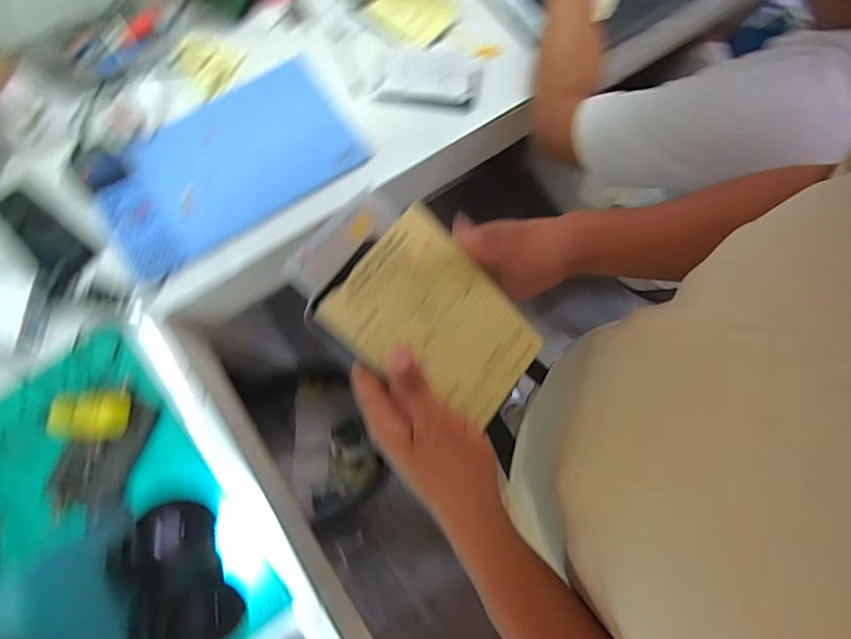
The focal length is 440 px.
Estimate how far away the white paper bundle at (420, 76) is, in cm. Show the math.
Edge pixels: (381, 72), (481, 79)
Physical size ≈ 15.8 cm
Size in pixels = √((481 - 381)² + (79 - 72)²) = 100 px
Depth = focal length · physical size / size in pixels = 440 · 15.8 / 100 = 69.5 cm
